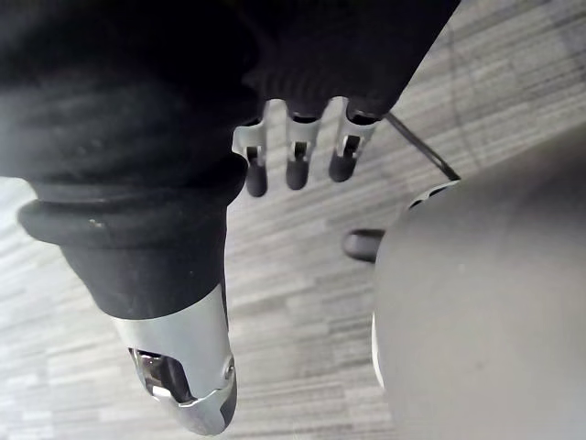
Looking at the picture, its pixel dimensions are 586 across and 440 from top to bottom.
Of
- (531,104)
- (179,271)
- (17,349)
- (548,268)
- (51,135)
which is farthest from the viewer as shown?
(17,349)

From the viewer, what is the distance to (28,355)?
2.992 ft

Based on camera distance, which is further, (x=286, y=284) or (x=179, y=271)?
(x=286, y=284)

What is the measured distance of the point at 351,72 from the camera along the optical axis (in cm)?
8.2

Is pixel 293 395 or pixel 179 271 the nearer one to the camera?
pixel 179 271

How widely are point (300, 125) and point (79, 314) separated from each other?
1026 mm

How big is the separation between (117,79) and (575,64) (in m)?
0.82

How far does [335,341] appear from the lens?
61.0 cm

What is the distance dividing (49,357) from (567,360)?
1214 millimetres

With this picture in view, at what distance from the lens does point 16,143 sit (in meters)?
0.04

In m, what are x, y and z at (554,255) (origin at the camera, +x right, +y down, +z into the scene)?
(0.087, 0.008, 0.089)

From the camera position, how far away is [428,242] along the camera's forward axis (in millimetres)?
136

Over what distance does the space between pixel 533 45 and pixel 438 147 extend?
27.3cm

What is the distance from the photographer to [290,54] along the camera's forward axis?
0.07 m

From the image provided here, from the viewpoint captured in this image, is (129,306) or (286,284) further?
(286,284)

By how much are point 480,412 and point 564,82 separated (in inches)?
28.78

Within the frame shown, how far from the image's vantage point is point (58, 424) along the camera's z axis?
832 millimetres

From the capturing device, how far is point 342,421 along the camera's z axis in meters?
0.59

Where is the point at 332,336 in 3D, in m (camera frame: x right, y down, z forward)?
(0.103, 0.236, 0.613)

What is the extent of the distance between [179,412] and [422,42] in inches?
4.81

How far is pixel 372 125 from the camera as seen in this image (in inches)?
5.20

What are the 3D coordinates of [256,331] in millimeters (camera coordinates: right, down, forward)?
(-71, 245, 671)

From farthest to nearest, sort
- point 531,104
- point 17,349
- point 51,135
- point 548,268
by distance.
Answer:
point 17,349 → point 531,104 → point 548,268 → point 51,135
